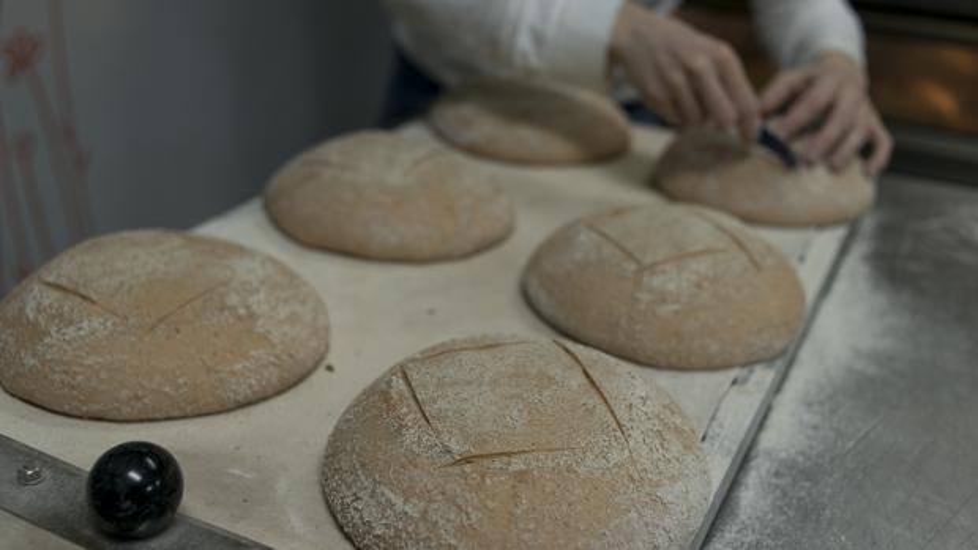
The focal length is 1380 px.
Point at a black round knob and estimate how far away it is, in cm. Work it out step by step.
Pixel: (134, 490)
Opposite edges: (106, 531), (163, 448)
Apparent size = √((163 - 106)² + (531 - 448)²) = 101 px
Real size ≈ 5.8 cm
Depth = focal length × real size / apparent size = 1380 × 5.8 / 101 = 79.2 cm
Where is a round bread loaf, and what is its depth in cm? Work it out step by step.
Pixel: (666, 289)
Opposite edges: (527, 267), (802, 308)
Apparent size = √((802 - 527)² + (308 - 267)²) = 278 px
Real size ≈ 20.4 cm
Depth = focal length × real size / apparent size = 1380 × 20.4 / 278 = 101.3 cm
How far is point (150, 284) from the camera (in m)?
0.930
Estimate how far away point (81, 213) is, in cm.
135.8
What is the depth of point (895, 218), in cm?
126.2
